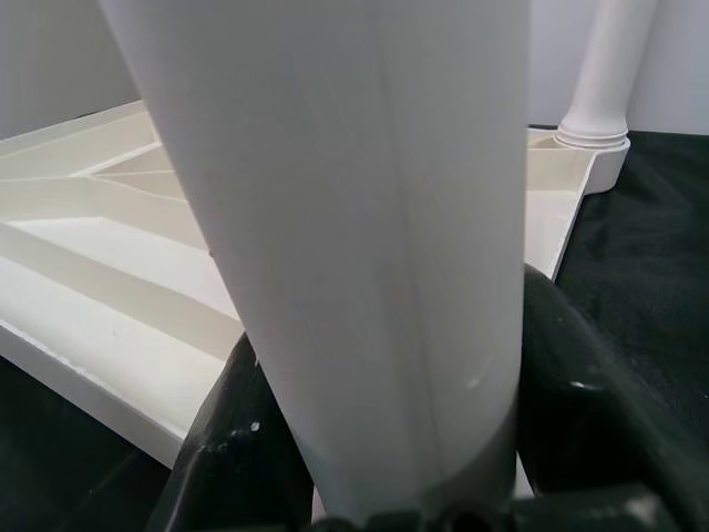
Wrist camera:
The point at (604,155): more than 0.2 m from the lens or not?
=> yes
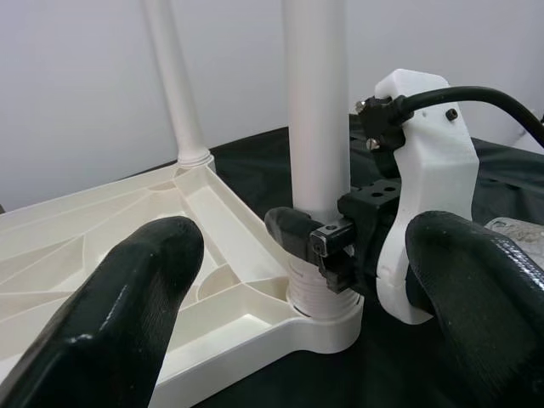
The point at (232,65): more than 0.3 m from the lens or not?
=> yes
